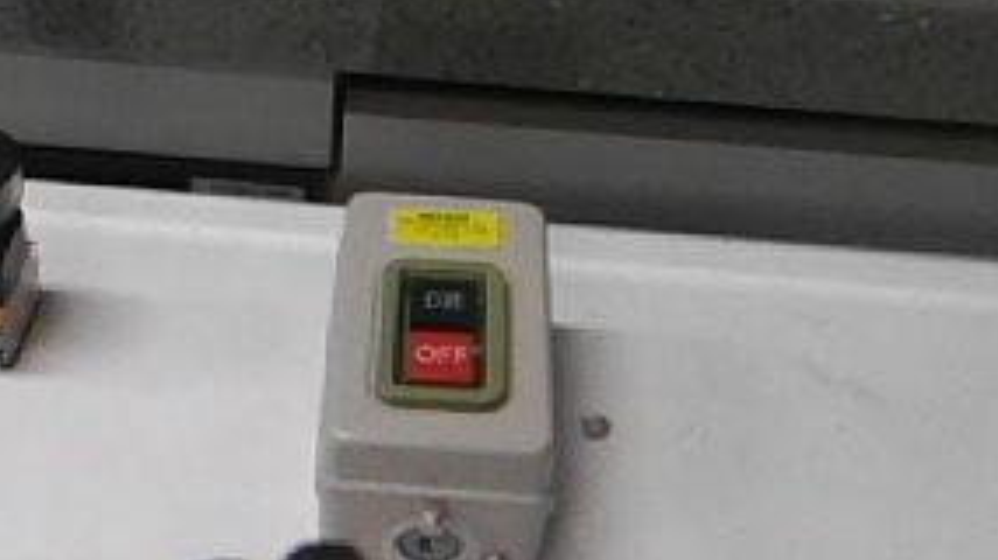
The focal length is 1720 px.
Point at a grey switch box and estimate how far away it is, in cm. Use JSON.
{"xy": [435, 442], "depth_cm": 41.5}
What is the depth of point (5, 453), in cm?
47.9
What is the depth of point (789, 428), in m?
0.488
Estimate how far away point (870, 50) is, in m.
0.495
